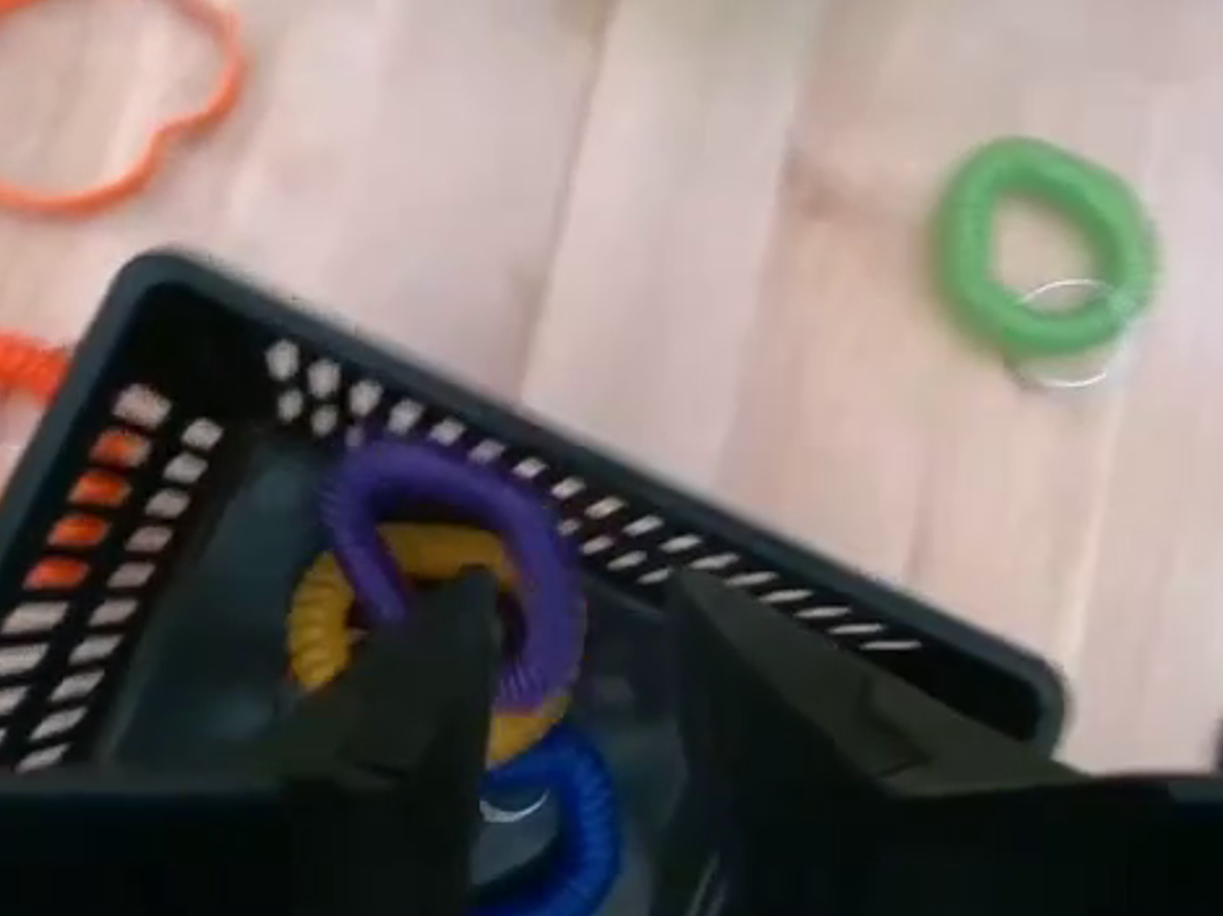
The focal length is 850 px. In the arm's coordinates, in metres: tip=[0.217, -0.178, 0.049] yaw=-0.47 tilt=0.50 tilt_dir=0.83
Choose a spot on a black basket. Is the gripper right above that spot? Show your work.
Black basket: pixel (577, 484)
Going straight down, the gripper lands at: (544, 604)
Offset right in the image ≈ 0.004 m
Offset up in the image ≈ 0.019 m
Image right, in the arm's axes = (cos(yaw), sin(yaw)) = (cos(-0.47), sin(-0.47)) = (0.892, -0.453)
Image up, in the arm's axes = (-sin(yaw), cos(yaw)) = (0.453, 0.892)
Move = offset right × image right + offset up × image up = 0.004 × (0.892, -0.453) + 0.019 × (0.453, 0.892) = (0.012, 0.015) m
Target = tip + move = (0.217, -0.178) + (0.012, 0.015) = (0.229, -0.163) m
Distance to move = √(0.012² + 0.015²) = 0.019 m
Lined up (within 0.02 m)? 0.019 < 0.02, so yes
